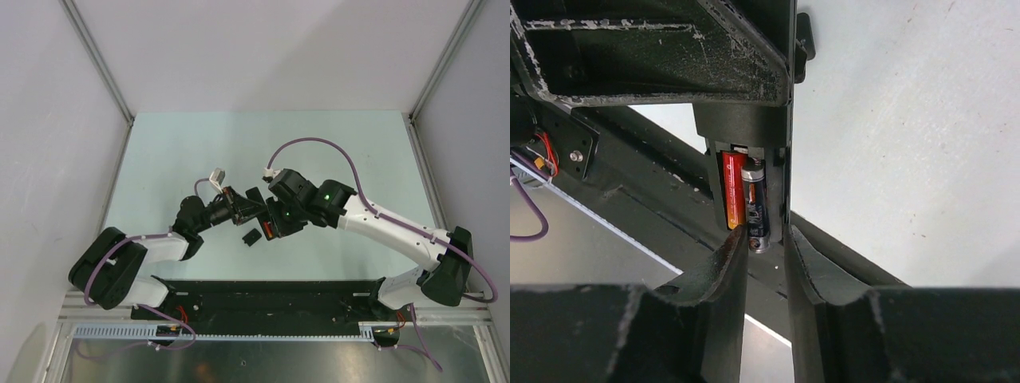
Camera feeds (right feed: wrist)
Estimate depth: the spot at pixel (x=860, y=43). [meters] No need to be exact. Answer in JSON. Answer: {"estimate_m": 0.26}
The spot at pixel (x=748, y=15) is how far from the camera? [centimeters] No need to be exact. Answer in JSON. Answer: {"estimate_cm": 10}
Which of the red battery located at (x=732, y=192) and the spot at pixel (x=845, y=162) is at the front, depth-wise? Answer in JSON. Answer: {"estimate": "red battery located at (x=732, y=192)"}
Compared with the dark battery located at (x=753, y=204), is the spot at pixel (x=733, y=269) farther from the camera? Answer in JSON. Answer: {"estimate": false}
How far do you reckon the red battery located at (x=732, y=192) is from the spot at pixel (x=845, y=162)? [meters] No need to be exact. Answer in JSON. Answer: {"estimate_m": 0.19}
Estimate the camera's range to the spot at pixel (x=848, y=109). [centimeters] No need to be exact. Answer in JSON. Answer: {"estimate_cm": 28}
